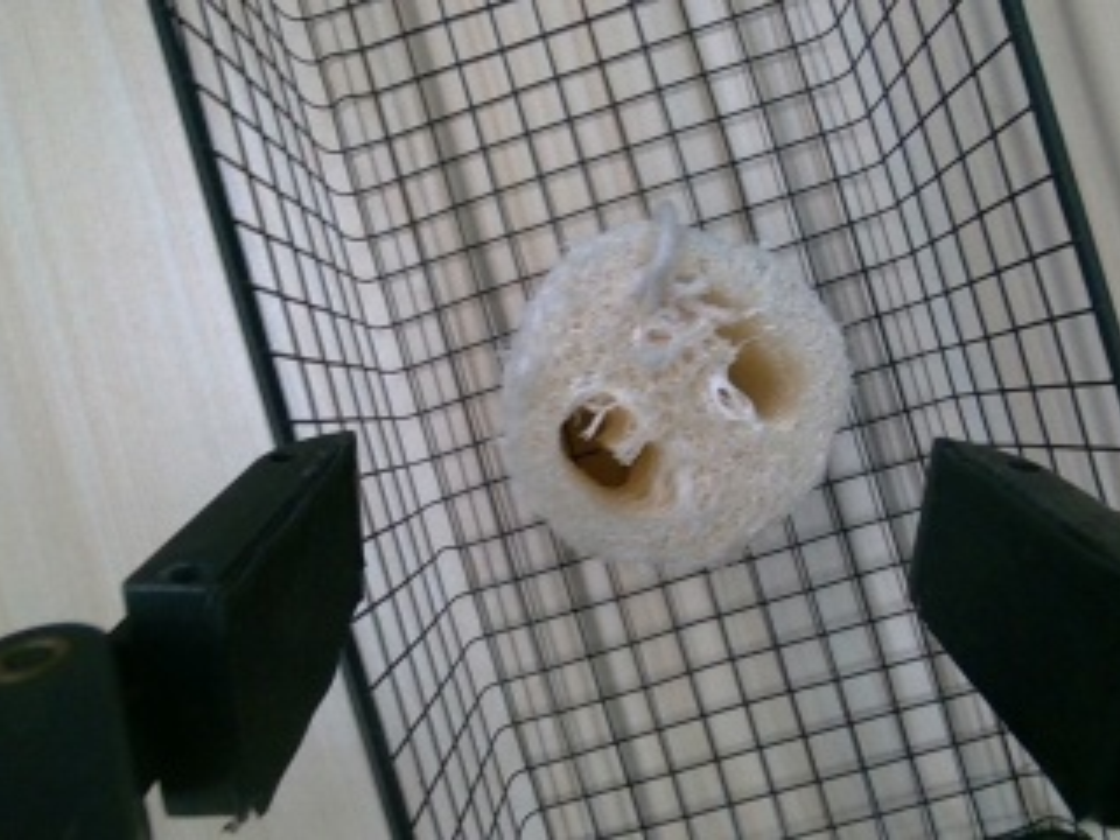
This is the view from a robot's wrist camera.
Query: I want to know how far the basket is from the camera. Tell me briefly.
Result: About 21.5 centimeters from the camera.
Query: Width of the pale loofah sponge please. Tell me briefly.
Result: It measures about 5.9 centimeters.
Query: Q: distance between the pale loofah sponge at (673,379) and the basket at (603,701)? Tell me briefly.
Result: It's about 12.0 centimeters.
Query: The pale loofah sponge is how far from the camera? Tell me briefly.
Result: It's about 13.2 centimeters away.
